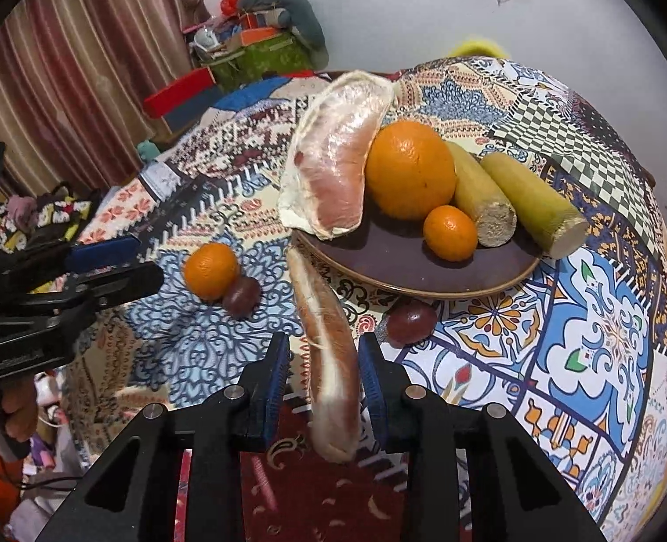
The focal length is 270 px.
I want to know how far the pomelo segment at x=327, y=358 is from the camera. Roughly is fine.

88 millimetres

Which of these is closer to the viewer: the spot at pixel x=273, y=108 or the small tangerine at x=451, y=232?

the small tangerine at x=451, y=232

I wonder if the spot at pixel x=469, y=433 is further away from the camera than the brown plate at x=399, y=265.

no

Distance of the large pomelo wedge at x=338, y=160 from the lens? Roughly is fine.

150 millimetres

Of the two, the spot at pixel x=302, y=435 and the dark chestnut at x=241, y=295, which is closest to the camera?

the spot at pixel x=302, y=435

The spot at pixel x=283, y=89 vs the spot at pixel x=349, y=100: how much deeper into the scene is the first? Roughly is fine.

649 millimetres

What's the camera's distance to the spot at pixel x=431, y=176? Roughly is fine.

143 millimetres

